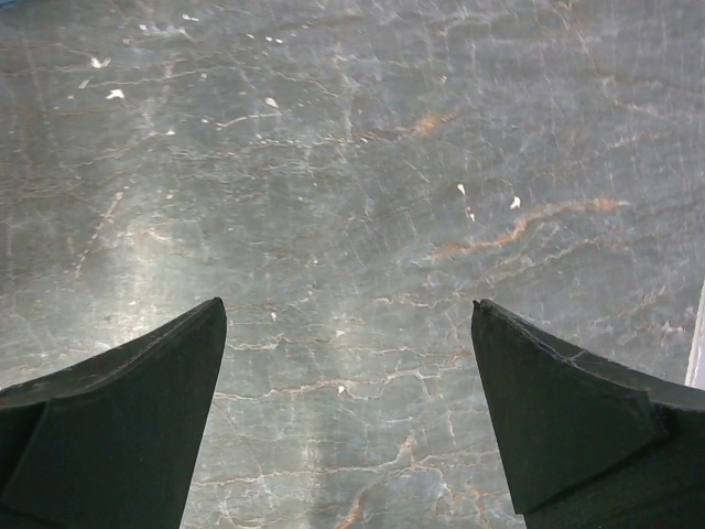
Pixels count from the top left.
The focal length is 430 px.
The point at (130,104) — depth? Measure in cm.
About 31.0 centimeters from the camera.
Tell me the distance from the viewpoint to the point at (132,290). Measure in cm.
It's 31.9 centimeters away.
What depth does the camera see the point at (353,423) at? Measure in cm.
Roughly 34.6 centimeters from the viewpoint.
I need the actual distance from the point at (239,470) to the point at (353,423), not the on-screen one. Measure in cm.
roughly 9.6 centimeters
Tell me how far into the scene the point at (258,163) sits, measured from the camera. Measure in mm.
Somewhere near 324 millimeters.
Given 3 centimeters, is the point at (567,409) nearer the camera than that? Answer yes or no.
no
